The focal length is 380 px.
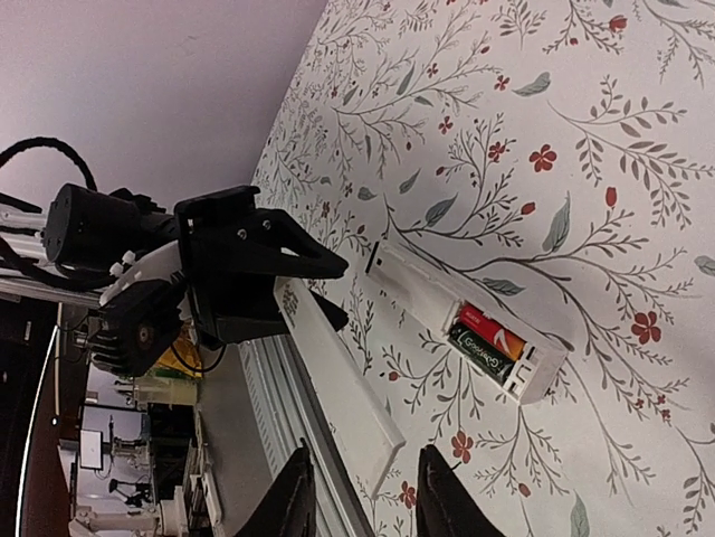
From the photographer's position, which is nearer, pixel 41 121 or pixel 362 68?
pixel 362 68

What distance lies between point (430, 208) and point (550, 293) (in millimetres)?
112

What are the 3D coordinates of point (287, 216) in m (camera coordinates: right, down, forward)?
(-0.045, -0.031, 0.236)

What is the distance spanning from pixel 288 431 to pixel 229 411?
0.856ft

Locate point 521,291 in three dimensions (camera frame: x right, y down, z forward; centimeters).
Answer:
(8.5, 1.3, 18.7)

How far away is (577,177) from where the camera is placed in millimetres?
167

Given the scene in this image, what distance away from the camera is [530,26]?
7.81 inches

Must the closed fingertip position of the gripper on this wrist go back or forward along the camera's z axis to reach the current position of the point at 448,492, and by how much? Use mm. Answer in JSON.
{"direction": "back", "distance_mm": 26}

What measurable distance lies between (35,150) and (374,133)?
665 mm

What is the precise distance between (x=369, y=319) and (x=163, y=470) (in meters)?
3.27

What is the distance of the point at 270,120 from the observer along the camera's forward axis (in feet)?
2.30

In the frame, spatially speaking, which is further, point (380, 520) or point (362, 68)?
point (362, 68)

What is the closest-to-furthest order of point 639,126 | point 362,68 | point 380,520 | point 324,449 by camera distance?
point 639,126 < point 380,520 < point 324,449 < point 362,68

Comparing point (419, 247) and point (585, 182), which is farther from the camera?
point (419, 247)

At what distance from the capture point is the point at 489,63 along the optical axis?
0.745 ft

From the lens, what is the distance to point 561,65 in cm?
17.8

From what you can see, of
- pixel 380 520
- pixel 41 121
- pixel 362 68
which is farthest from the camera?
pixel 41 121

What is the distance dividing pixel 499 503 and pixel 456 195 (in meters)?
0.19

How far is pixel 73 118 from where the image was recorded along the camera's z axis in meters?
0.54

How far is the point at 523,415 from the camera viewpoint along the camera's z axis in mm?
171

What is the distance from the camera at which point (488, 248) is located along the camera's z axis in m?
0.21

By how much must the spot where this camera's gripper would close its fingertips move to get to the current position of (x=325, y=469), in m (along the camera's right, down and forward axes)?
(-0.032, 0.134, 0.222)

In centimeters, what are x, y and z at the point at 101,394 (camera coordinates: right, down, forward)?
(-263.6, 131.2, 313.1)

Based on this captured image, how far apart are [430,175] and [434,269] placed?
0.07 metres

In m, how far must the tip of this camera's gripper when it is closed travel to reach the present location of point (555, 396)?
0.11

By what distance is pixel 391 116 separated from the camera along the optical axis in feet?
1.05

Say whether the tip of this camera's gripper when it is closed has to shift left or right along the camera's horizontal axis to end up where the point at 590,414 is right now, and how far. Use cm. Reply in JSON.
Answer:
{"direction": "right", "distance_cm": 10.2}
